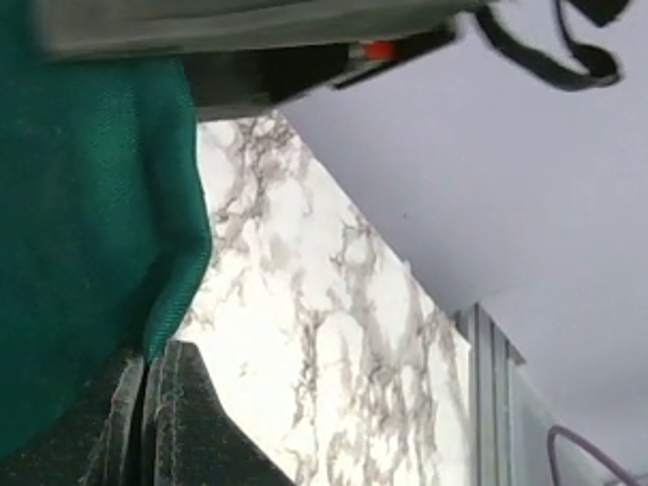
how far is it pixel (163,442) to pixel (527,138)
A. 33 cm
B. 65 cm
B. 65 cm

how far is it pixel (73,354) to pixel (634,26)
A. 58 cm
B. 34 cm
A. 58 cm

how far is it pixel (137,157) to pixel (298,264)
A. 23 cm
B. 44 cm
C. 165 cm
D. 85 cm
B. 44 cm

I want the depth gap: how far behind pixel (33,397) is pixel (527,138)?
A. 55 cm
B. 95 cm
A. 55 cm

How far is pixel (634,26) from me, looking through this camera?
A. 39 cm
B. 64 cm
B. 64 cm

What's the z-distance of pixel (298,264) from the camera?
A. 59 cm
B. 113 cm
A. 59 cm

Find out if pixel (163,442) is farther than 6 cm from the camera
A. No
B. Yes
B. Yes

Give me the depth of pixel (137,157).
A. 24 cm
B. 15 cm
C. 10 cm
B. 15 cm

